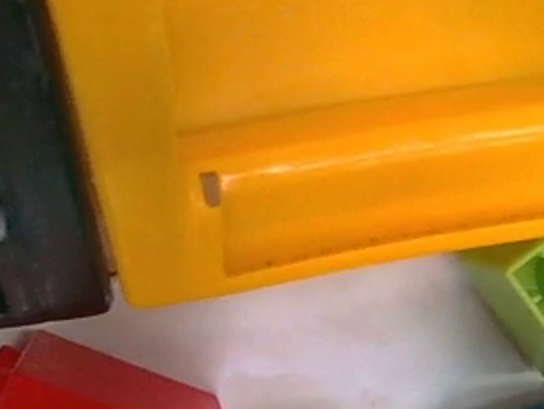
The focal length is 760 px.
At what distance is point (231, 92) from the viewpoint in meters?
0.142

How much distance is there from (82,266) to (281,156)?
31mm

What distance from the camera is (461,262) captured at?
0.156 metres

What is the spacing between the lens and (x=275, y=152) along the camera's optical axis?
0.337ft

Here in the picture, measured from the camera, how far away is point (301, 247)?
0.374 ft

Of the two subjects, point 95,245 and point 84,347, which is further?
point 84,347

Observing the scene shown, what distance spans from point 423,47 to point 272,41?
2.9 cm

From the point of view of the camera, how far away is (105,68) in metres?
0.074

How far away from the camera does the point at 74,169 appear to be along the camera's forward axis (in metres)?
0.087

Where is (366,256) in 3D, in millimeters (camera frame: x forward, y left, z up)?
(116, -14, -8)

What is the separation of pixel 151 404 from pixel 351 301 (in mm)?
47

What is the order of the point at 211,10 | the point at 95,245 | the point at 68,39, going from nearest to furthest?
the point at 68,39 < the point at 95,245 < the point at 211,10

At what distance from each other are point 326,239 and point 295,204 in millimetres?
10

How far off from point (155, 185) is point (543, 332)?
8.1cm

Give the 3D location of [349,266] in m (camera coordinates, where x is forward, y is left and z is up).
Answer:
(0.116, -0.011, -0.009)

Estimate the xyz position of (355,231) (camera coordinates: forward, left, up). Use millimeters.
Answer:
(115, -12, -4)

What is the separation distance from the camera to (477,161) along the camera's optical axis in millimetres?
111

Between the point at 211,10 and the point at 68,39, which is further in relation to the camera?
the point at 211,10

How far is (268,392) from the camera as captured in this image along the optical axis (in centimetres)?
15.2

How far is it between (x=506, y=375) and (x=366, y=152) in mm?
78

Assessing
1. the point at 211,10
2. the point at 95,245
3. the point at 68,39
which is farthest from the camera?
the point at 211,10

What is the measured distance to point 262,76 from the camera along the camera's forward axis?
0.470 feet
